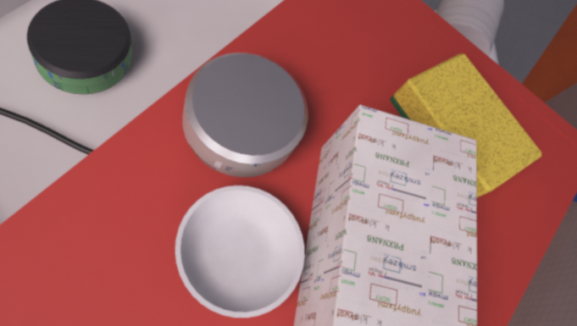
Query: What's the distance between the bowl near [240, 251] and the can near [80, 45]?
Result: 9.0 in
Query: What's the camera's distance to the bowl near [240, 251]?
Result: 12.0 in
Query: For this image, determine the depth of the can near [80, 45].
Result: 15.1 in
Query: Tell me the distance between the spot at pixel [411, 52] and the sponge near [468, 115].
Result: 3.3 in
